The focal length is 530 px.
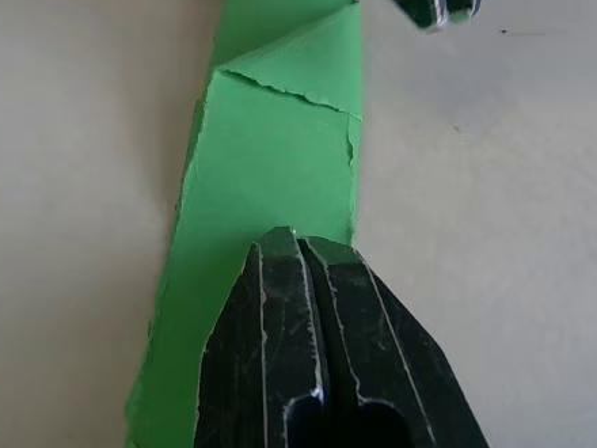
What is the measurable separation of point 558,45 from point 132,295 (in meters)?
0.127

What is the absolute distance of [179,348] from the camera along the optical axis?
0.298 ft

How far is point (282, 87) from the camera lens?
11.8 centimetres

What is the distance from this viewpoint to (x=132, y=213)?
99 mm

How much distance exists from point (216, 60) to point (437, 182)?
56 millimetres

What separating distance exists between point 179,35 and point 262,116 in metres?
0.029

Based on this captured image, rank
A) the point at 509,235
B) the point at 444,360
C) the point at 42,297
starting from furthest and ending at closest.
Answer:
1. the point at 509,235
2. the point at 42,297
3. the point at 444,360

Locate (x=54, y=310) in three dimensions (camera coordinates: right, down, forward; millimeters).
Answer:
(-41, 15, 88)

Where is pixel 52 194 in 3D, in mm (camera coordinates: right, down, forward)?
(-47, -5, 97)

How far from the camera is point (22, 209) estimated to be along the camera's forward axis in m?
0.095

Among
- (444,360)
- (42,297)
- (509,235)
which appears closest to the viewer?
(444,360)

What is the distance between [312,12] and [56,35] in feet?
0.198

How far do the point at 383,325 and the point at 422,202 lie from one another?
0.161 ft

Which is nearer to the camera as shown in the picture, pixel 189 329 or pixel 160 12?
pixel 189 329

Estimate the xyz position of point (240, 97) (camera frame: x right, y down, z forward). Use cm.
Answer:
(-1.3, -2.8, 11.7)

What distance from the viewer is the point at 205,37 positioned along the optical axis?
123 mm

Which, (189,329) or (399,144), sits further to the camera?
(399,144)

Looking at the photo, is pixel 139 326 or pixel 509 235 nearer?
pixel 139 326

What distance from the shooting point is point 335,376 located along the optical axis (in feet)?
0.209

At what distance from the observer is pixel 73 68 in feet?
0.363

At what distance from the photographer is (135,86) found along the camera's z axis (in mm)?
112

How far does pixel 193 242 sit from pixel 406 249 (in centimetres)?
4.2

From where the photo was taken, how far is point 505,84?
0.435ft
